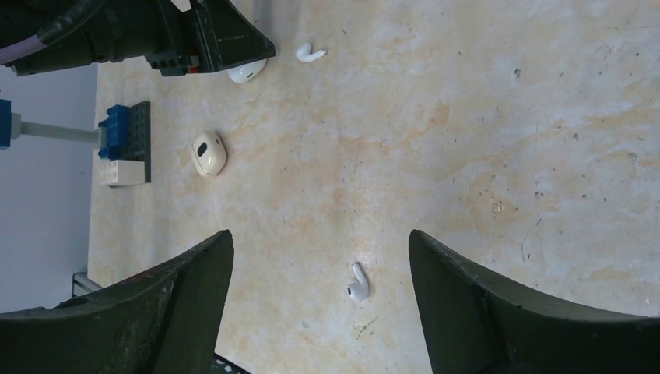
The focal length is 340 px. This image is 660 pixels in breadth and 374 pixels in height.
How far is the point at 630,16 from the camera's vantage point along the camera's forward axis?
0.195 metres

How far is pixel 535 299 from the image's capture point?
0.076 metres

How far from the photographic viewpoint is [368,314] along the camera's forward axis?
291mm

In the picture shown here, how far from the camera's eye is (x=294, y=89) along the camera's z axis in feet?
1.137

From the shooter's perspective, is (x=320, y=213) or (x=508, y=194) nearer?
(x=508, y=194)

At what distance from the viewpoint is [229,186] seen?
405 mm

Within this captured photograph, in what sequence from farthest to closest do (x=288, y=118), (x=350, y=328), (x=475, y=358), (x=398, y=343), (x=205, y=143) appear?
1. (x=205, y=143)
2. (x=288, y=118)
3. (x=350, y=328)
4. (x=398, y=343)
5. (x=475, y=358)

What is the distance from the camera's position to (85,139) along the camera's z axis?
0.530 metres

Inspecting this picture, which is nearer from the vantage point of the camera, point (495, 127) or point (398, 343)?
point (495, 127)

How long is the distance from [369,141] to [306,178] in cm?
7.7

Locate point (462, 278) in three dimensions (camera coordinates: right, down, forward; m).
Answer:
(0.036, 0.024, 0.091)

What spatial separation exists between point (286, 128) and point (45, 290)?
659 mm

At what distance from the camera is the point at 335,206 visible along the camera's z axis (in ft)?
1.029

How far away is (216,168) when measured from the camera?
0.399m

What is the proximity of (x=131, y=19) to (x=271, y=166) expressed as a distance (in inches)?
6.95

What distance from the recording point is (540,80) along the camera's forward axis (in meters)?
0.220

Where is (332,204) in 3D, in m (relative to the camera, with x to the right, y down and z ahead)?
(0.002, 0.014, 0.315)

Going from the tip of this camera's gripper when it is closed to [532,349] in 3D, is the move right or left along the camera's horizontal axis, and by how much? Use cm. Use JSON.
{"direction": "right", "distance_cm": 4.1}

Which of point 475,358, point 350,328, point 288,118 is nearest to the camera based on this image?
point 475,358

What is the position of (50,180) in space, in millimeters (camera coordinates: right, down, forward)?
(-545, -17, 647)

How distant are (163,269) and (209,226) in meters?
0.349

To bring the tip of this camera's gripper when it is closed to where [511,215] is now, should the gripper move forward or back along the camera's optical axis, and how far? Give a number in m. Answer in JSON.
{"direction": "forward", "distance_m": 0.079}

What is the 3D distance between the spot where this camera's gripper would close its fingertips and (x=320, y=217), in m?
0.175

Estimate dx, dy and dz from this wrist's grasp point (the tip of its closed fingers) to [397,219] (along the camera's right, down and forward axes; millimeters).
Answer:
(59, 4, 128)

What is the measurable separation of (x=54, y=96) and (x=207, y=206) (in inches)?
18.61

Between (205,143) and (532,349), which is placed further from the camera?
(205,143)

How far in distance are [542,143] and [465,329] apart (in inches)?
7.01
